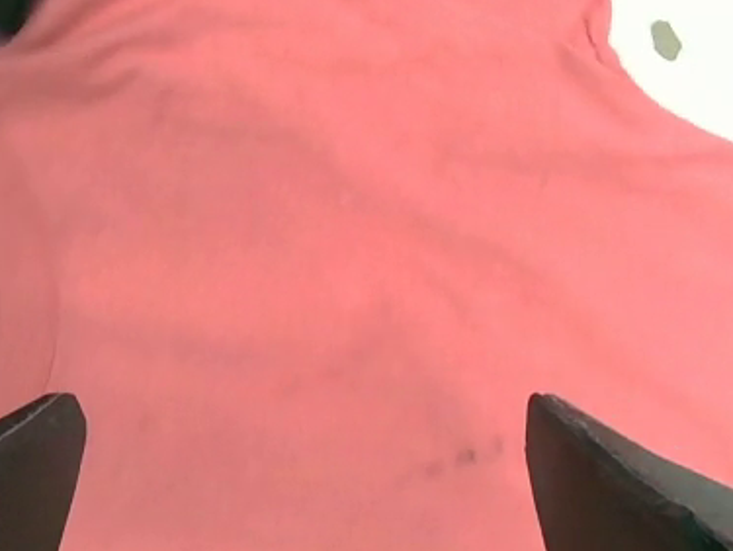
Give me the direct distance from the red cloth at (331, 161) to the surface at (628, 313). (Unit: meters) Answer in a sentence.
The surface at (628, 313) lies at a distance from the red cloth at (331, 161) of about 0.153 meters.
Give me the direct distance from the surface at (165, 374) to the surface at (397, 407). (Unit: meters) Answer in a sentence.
The surface at (397, 407) lies at a distance from the surface at (165, 374) of about 0.095 meters.
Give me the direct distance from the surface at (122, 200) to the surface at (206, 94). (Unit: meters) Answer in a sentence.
The surface at (206, 94) lies at a distance from the surface at (122, 200) of about 0.051 meters.
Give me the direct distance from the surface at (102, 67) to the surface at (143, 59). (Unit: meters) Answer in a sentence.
The surface at (143, 59) lies at a distance from the surface at (102, 67) of about 0.015 meters.
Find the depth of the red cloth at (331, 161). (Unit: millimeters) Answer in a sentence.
The camera sees the red cloth at (331, 161) at a depth of 301 millimeters.
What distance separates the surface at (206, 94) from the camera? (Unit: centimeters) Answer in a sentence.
The distance between the lens and the surface at (206, 94) is 28.6 centimeters.
